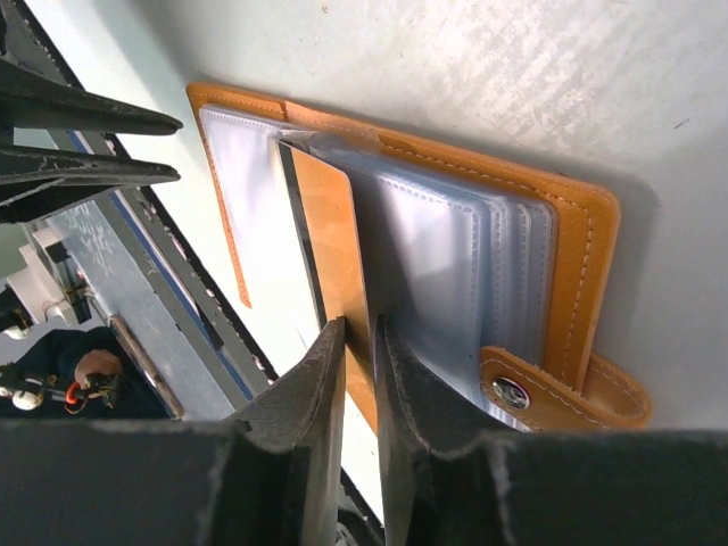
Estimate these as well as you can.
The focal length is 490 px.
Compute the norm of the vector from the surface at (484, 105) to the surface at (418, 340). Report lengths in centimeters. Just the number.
6.4

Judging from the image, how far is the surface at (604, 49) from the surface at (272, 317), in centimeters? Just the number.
19.6

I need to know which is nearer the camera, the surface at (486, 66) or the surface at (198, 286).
surface at (486, 66)

